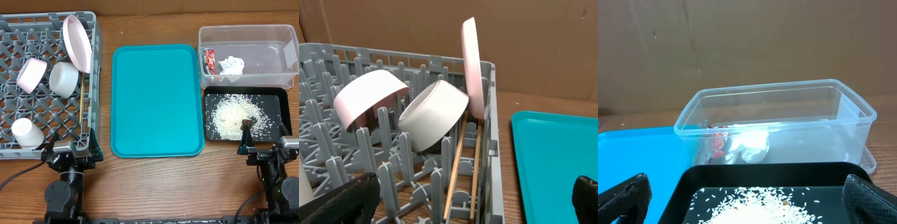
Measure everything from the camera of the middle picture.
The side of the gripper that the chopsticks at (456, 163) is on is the left.
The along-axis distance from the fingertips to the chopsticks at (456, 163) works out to 16.8 centimetres.
